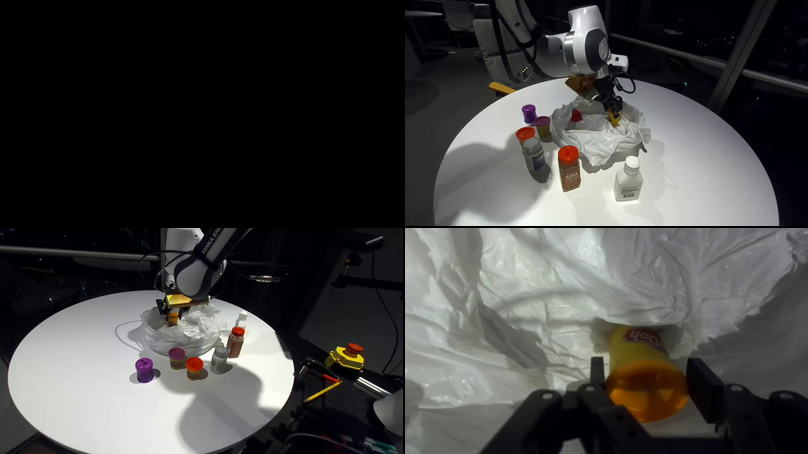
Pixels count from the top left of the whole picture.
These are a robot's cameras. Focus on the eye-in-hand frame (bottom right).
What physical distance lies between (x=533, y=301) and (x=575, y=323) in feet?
0.108

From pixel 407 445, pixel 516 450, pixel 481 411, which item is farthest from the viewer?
pixel 481 411

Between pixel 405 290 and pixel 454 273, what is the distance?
0.084 feet

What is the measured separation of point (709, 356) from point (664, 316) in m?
0.049

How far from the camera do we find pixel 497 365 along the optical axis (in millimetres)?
168

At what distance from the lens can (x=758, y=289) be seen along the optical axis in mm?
181

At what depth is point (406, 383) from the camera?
0.156m

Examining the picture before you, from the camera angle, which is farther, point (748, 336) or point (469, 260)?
point (748, 336)

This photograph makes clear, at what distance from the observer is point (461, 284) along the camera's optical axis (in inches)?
6.33

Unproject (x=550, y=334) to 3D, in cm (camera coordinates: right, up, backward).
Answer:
(-4.2, 0.5, -20.3)

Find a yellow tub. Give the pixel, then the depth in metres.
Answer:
(635, 351), 0.167 metres

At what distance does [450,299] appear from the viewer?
15.7 cm

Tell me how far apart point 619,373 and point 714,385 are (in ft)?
0.167

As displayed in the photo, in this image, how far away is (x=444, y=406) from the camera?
6.46 inches

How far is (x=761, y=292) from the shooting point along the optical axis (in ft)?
0.598

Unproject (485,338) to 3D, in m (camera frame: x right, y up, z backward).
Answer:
(-0.081, 0.001, -0.179)

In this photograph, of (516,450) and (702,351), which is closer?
(516,450)

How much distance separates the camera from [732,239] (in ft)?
0.523
